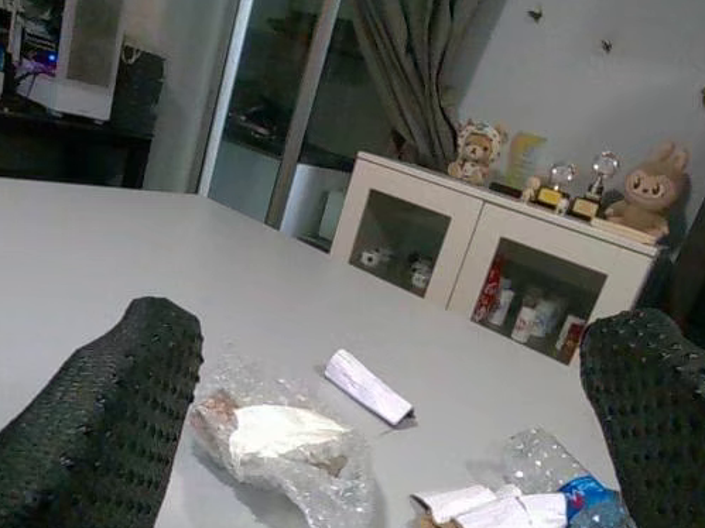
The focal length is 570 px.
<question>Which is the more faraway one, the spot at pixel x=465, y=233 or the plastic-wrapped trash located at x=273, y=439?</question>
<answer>spot at pixel x=465, y=233</answer>
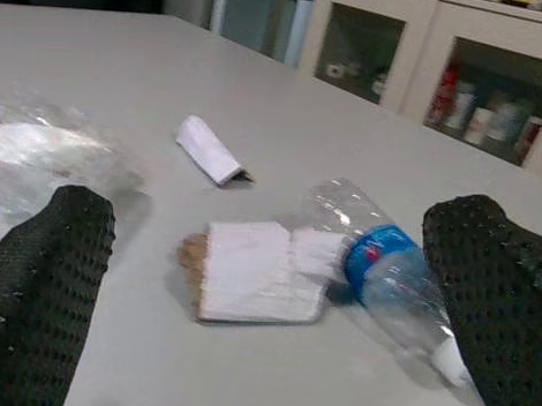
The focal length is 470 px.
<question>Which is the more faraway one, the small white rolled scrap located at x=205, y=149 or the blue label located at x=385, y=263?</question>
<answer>small white rolled scrap</answer>
